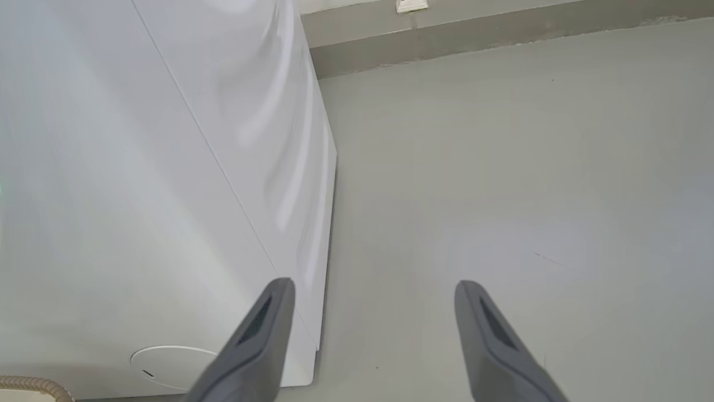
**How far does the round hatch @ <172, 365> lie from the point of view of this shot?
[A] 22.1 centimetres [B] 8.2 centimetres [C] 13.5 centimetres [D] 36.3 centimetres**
D

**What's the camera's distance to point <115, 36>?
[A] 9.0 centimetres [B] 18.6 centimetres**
B

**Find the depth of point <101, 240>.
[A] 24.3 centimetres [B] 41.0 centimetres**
A

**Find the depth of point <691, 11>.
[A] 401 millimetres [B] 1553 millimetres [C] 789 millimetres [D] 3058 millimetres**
C

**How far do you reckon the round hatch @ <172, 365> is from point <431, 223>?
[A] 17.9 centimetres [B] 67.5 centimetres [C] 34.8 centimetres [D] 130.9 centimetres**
C

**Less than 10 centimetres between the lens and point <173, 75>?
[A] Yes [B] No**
B

